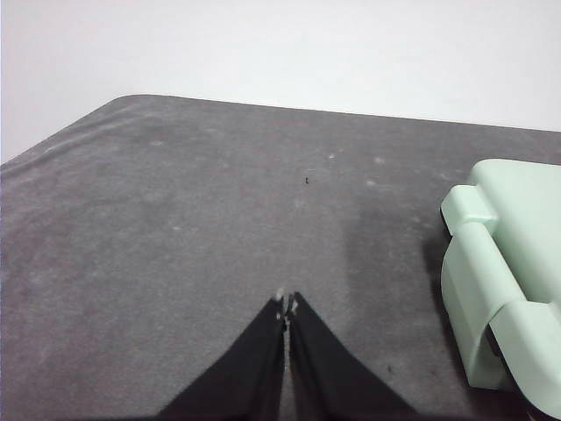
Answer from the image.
From the viewpoint of this photo, the spot at (77, 203) is 40 cm away.
Checking the spot at (316, 208) against the spot at (190, 120), the one with less depth is the spot at (316, 208).
The distance between the camera and the spot at (489, 81) comes out to 66 cm.
